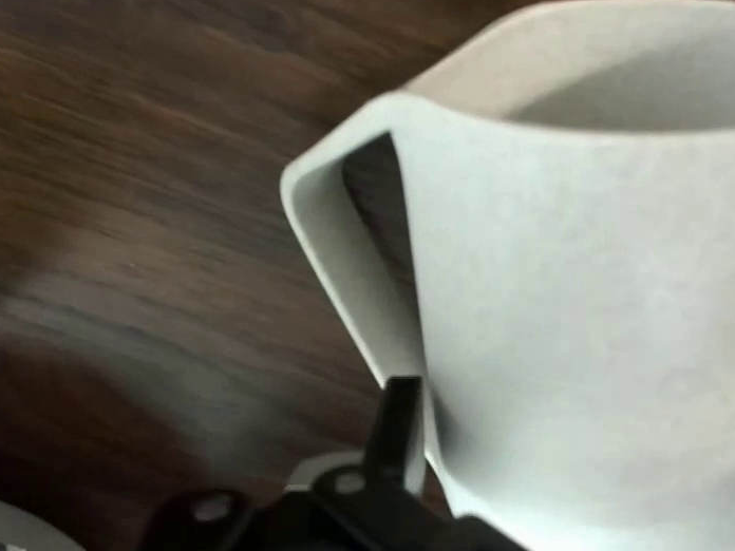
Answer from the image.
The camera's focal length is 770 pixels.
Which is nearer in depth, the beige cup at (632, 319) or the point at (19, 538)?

beige cup at (632, 319)

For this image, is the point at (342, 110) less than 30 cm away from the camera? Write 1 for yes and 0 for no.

1

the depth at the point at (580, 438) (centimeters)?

12.1

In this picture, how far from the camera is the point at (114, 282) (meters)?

0.211

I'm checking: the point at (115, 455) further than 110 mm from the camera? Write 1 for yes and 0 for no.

1

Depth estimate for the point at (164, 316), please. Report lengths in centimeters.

21.5

